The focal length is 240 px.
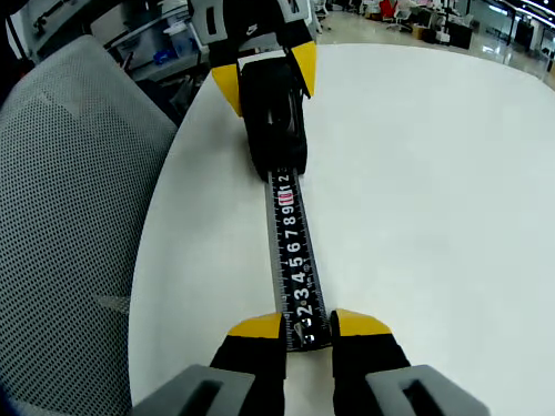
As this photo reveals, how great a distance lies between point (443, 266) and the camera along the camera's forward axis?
0.407ft

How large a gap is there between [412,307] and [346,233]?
0.221ft

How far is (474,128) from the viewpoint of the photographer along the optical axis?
0.662 feet

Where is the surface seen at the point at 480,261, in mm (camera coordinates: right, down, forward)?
(142, 40, 117)

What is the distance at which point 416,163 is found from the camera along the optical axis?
0.18m

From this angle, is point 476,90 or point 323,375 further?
point 476,90

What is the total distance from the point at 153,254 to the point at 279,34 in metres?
0.20

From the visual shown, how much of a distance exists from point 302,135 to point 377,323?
13.9 cm

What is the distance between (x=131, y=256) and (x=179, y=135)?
16.2 cm

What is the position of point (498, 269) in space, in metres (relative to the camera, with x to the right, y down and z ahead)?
(0.158, 0.047, 0.109)

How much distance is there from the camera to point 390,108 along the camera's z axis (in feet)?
0.79

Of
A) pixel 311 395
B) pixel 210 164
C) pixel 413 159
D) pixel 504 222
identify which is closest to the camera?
pixel 311 395

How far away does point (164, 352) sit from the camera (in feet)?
0.41

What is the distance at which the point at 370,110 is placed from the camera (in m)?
0.24

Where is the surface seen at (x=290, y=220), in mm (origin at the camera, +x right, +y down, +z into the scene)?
(8, 8, 156)

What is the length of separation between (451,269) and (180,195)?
9.05 inches

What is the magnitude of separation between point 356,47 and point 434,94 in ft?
0.86

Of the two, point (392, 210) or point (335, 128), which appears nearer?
point (392, 210)

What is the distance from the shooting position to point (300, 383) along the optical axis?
0.10 m

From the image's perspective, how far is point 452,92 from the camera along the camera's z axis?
259mm

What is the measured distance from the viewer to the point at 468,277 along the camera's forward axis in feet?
0.37

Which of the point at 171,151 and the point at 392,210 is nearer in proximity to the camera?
the point at 392,210

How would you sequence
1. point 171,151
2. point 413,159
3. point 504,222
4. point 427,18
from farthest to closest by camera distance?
point 427,18, point 171,151, point 413,159, point 504,222
